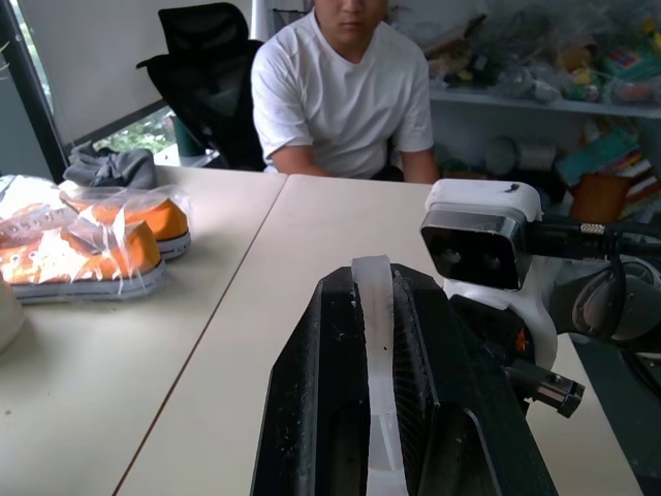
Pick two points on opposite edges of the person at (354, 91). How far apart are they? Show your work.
True span ≈ 44.9 cm
Opposite edges: (252, 91), (429, 91)
Apparent span = 429 − 252 = 177 px
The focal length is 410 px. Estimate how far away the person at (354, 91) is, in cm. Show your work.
Depth = focal length × true span / apparent span = 410 × 44.9 / 177 = 104.0 cm
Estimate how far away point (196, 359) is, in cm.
39.2
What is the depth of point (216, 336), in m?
0.42
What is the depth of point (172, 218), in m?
0.50
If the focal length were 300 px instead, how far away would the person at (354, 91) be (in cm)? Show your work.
Depth = focal length × true span / apparent span = 300 × 44.9 / 177 = 76.1 cm
